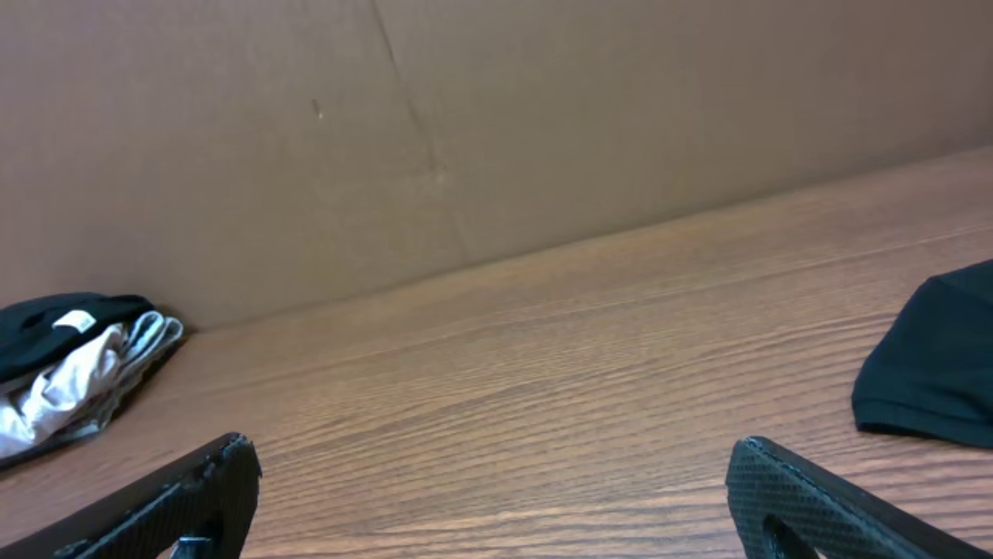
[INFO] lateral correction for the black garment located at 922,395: right
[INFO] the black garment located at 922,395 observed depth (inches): 11.3
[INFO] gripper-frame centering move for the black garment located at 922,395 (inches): 9.7 to the right, 4.3 down
